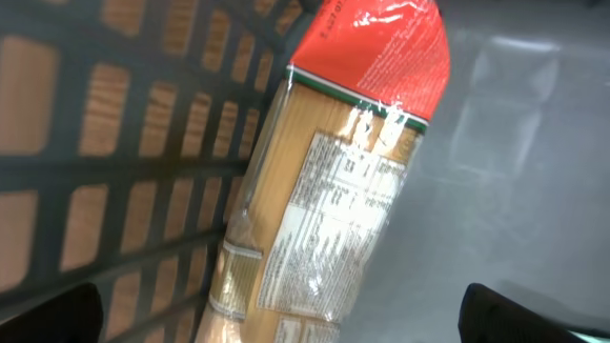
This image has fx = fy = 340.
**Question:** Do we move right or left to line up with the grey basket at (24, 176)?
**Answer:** left

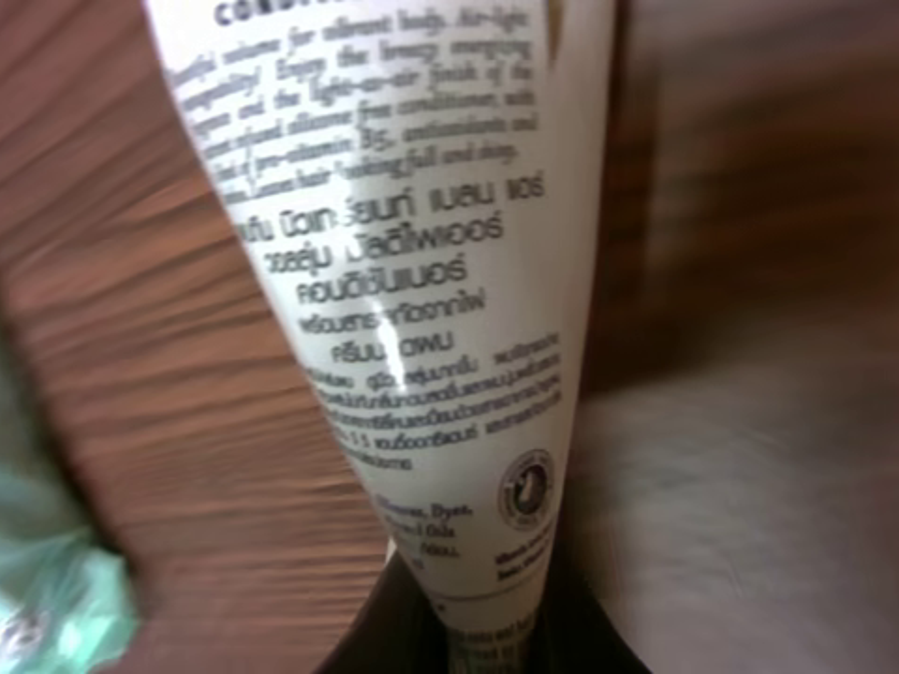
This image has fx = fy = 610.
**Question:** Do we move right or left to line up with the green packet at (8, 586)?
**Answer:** left

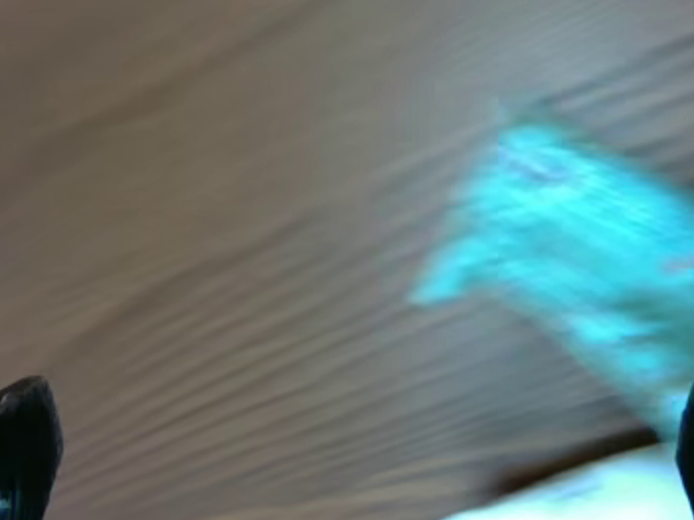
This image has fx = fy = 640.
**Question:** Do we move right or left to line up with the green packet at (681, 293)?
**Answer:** right

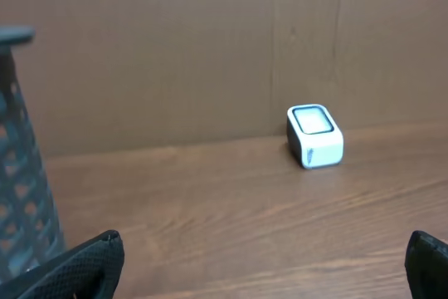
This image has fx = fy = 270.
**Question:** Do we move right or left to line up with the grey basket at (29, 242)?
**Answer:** left

